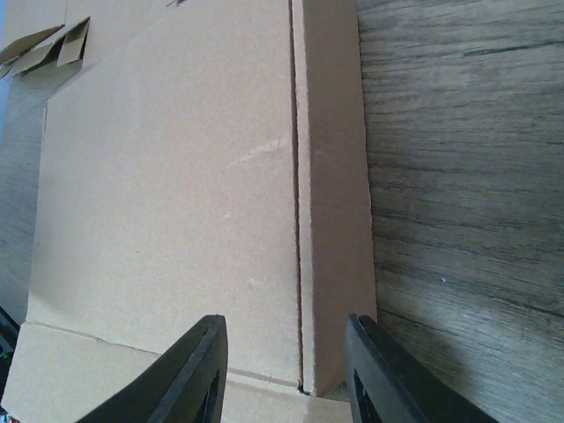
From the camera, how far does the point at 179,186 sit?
0.558ft

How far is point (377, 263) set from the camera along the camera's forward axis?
0.169 meters

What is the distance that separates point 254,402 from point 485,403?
3.68 inches

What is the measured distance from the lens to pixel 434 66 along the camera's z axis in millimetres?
161

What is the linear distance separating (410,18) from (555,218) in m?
0.115

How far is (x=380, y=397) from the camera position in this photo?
0.066 metres

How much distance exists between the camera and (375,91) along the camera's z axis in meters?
0.178

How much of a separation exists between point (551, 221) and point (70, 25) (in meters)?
0.509

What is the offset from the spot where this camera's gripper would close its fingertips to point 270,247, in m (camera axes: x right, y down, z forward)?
(-0.005, -0.021, 0.038)

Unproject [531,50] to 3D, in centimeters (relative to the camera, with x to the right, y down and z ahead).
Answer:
(10.2, -6.5, 13.9)

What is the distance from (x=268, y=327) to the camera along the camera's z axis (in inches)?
5.10

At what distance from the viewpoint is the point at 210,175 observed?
0.514ft

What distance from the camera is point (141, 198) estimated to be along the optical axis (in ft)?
0.620

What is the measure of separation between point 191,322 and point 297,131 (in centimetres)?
9.6

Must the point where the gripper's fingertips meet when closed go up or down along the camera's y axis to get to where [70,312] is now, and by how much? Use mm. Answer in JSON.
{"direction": "down", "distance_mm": 32}

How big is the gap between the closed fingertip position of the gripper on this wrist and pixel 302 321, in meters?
0.028

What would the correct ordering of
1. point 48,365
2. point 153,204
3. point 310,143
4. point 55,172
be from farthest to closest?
point 55,172 → point 48,365 → point 153,204 → point 310,143

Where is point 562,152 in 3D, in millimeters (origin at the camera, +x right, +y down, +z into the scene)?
(108, -22, 130)

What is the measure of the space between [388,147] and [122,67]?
0.168 metres

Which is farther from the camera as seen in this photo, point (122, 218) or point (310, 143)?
point (122, 218)

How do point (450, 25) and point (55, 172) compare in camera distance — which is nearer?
point (450, 25)

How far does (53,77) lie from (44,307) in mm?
351

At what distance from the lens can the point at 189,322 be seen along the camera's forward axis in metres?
0.155

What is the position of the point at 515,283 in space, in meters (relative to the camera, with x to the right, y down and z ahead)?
(0.093, 0.029, 0.135)

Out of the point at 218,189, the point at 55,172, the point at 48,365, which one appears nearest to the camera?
the point at 218,189

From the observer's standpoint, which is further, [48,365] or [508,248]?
[48,365]

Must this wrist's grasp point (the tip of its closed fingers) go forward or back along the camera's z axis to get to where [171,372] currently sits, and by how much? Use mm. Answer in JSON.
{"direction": "back", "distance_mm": 34}
